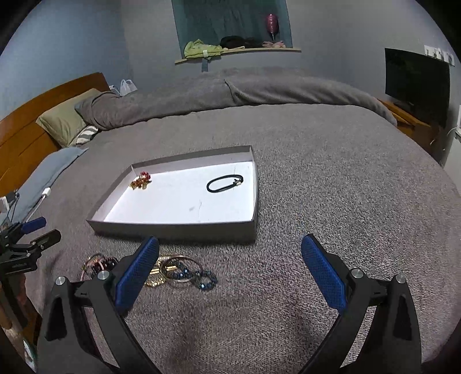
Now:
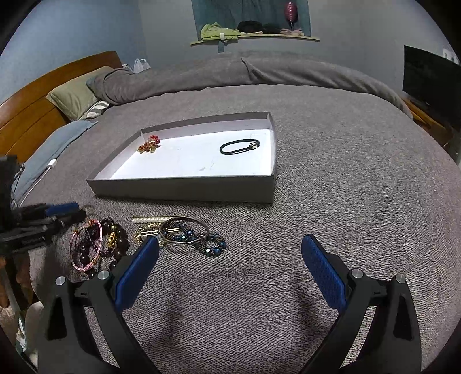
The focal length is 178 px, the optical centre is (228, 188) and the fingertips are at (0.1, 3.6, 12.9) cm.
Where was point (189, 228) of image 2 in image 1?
[185, 266]
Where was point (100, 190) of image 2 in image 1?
[100, 228]
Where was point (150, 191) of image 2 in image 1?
[147, 233]
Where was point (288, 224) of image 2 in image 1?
[269, 259]
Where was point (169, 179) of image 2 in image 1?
[164, 224]
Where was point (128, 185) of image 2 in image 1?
[127, 227]
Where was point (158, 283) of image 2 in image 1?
[163, 313]
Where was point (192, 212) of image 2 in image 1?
[186, 251]
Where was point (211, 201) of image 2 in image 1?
[201, 241]
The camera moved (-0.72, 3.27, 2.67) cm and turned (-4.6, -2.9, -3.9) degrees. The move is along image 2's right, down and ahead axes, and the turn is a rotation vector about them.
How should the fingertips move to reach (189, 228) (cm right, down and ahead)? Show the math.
Same point in image 1: (185, 266)
Lens distortion: too large to triangulate
Estimated depth ≈ 17.7 cm
Right of the camera ≈ -4.0 cm
Down from the camera ≈ 4.1 cm
From the fingertips = (right, down, depth) - fingertips = (-4.0, 4.1, 17.7) - (0.1, 3.6, 12.9) = (-4.1, 0.5, 4.8) cm
Between the fingers? no
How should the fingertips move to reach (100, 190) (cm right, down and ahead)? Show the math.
Same point in image 1: (100, 228)
Lens distortion: too large to triangulate
Estimated depth ≈ 23.0 cm
Right of the camera ≈ -20.5 cm
Down from the camera ≈ 0.3 cm
From the fingertips = (right, down, depth) - fingertips = (-20.5, 0.3, 23.0) - (0.1, 3.6, 12.9) = (-20.6, -3.3, 10.1) cm
Between the fingers? no
